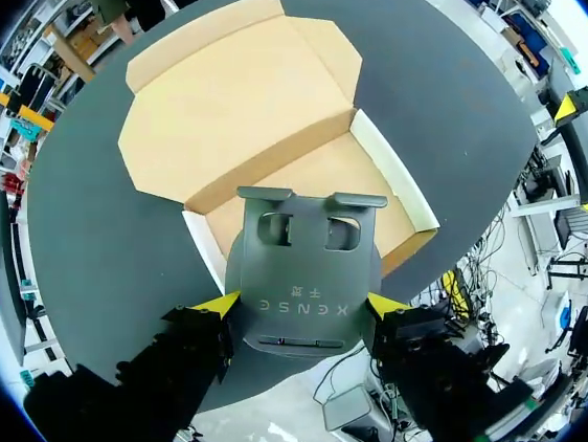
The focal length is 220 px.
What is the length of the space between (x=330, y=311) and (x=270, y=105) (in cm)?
17.1

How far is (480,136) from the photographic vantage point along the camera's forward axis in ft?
0.73

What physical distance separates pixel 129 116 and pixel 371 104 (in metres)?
0.27

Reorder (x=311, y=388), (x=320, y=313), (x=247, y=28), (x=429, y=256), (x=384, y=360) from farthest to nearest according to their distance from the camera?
(x=311, y=388) → (x=429, y=256) → (x=247, y=28) → (x=320, y=313) → (x=384, y=360)

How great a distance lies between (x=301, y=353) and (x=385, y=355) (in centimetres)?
4.1

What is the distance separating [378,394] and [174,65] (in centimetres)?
123.7

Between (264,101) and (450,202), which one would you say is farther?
(450,202)

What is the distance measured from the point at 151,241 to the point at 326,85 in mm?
256

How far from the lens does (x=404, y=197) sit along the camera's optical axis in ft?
0.66

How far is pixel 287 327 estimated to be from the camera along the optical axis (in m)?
0.09

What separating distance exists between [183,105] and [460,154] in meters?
0.33

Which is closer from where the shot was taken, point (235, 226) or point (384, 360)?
point (384, 360)

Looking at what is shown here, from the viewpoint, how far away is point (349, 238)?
0.305 feet

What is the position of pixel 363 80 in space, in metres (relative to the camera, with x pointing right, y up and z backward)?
(0.088, 0.181, -0.232)

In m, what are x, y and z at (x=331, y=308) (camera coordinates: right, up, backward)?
(0.016, -0.038, -0.089)

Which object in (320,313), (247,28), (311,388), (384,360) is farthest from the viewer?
(311,388)

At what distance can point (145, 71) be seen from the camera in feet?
0.49

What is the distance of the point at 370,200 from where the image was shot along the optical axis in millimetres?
83

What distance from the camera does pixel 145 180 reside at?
0.17m

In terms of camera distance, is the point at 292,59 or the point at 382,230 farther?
the point at 382,230

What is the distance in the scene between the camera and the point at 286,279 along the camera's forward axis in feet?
0.29

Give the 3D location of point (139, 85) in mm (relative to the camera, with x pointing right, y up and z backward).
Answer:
(-163, 138, -155)

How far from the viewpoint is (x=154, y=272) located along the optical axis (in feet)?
0.72
